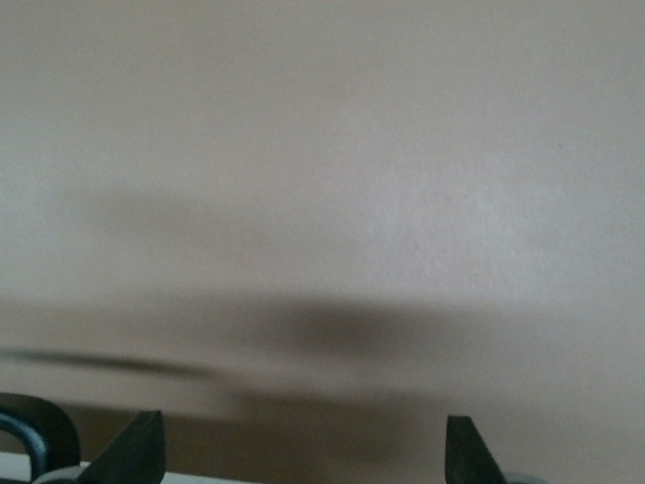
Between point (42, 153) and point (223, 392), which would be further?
point (42, 153)

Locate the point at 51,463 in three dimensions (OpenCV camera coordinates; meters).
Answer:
(-0.116, 0.095, 0.205)

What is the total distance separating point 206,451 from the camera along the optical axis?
11.48 inches

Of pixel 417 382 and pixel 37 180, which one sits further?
pixel 37 180

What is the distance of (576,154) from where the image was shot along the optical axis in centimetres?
26.0

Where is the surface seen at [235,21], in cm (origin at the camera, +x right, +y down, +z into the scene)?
(-5.4, -13.8, 30.2)

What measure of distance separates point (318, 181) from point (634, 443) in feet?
0.75

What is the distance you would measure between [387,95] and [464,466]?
216 millimetres

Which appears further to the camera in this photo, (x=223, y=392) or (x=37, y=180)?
(x=37, y=180)

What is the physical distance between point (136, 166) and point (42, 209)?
0.07m

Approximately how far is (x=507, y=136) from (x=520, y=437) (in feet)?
0.56

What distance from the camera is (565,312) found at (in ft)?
0.84

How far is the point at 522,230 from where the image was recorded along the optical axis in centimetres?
26.3

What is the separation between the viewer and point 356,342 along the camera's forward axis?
0.28 metres

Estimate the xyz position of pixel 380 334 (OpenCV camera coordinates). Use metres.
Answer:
(0.034, 0.054, 0.276)

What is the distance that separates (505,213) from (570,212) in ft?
0.12

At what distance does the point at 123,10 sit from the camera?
317mm

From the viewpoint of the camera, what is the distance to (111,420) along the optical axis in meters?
0.30

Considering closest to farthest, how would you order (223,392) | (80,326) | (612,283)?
(612,283)
(223,392)
(80,326)

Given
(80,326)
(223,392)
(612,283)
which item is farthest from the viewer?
(80,326)

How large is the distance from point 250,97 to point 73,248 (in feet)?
0.50

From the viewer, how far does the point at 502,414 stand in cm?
26.0

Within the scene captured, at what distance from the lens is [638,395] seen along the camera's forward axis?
247 mm
